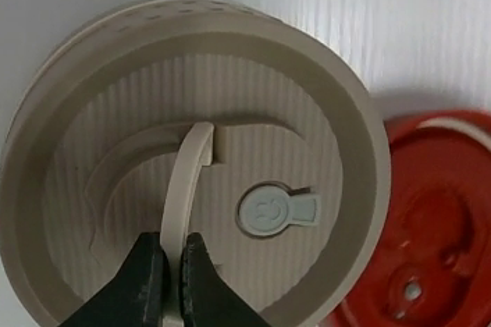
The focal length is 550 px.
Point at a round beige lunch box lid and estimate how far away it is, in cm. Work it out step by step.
Location: (155, 68)
Edges: (1, 158), (388, 174)
Size in the image = √((388 - 1)² + (174 - 158)²) = 387 px
Real size ≈ 11.0 cm
Depth = focal length × real size / size in the image = 550 × 11.0 / 387 = 15.6 cm
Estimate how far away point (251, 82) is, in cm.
14.8
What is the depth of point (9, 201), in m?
0.153
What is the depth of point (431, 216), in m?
0.220
